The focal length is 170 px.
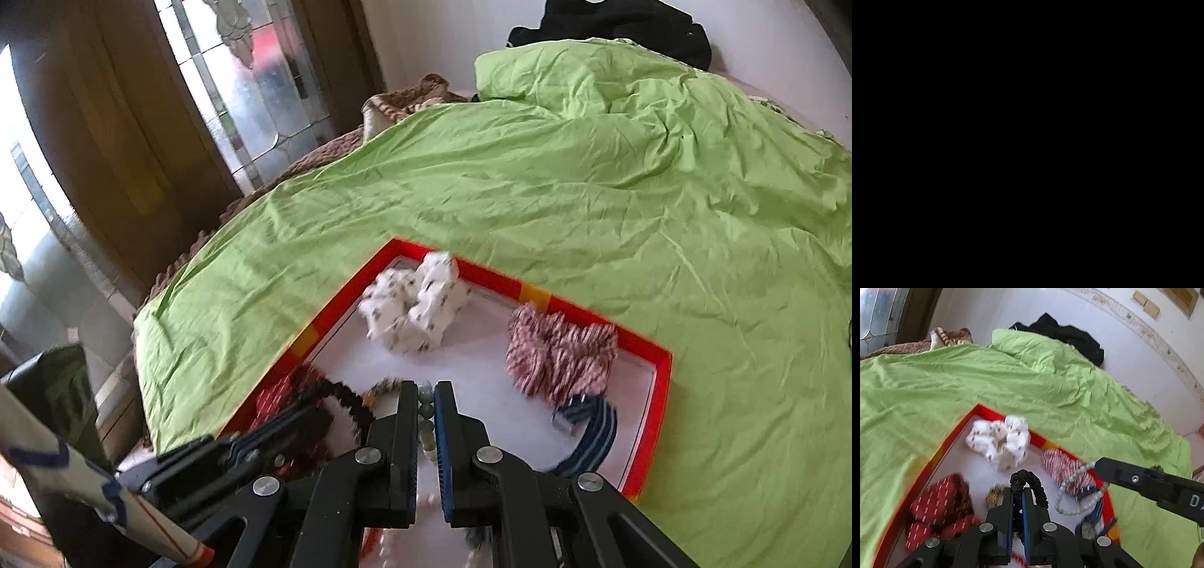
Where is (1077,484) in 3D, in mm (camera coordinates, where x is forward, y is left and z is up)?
(241, -68, -81)

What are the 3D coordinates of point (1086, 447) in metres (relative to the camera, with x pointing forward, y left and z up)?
(0.420, -0.138, -0.048)

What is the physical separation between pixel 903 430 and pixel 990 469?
0.126m

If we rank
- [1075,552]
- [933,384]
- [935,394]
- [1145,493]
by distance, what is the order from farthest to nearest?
[933,384] → [935,394] → [1145,493] → [1075,552]

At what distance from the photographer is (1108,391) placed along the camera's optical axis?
595 millimetres

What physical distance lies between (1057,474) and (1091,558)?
181mm

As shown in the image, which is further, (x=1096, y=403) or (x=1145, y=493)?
(x=1096, y=403)

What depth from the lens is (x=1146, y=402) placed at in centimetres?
60.9

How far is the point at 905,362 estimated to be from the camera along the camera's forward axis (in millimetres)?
292

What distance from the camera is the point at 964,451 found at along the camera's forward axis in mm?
204

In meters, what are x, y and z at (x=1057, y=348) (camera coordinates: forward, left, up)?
(0.587, -0.099, 0.293)

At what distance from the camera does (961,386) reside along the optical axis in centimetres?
35.0

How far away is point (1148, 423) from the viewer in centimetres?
59.7

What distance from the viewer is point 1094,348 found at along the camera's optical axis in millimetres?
709

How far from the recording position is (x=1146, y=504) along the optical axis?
1.183 ft

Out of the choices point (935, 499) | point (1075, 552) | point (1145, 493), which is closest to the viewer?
point (1075, 552)

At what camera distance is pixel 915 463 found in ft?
0.506

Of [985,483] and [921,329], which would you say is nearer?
[985,483]

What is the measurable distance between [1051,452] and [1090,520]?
0.388ft

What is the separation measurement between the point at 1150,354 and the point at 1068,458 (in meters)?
0.877

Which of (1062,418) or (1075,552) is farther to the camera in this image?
(1062,418)

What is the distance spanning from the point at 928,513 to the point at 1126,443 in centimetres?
63.2

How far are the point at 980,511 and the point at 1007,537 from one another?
0.101 metres
